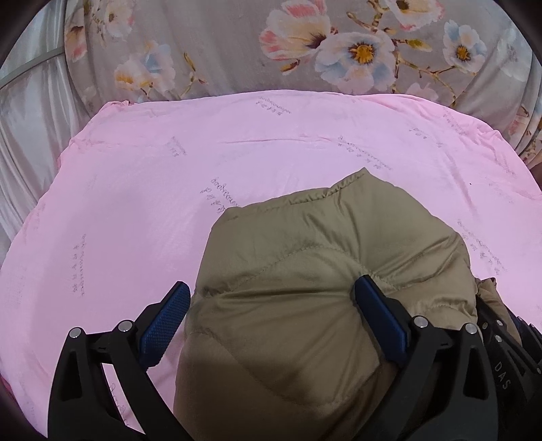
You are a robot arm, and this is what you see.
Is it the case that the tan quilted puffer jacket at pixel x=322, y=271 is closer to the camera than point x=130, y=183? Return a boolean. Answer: true
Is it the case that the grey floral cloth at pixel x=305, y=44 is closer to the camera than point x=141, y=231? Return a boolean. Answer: false
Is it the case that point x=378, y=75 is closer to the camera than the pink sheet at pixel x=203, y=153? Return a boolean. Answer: false
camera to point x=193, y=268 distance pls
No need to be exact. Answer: 19cm
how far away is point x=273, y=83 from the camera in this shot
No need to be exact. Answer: 48cm
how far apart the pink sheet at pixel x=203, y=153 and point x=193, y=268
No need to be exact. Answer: 23cm
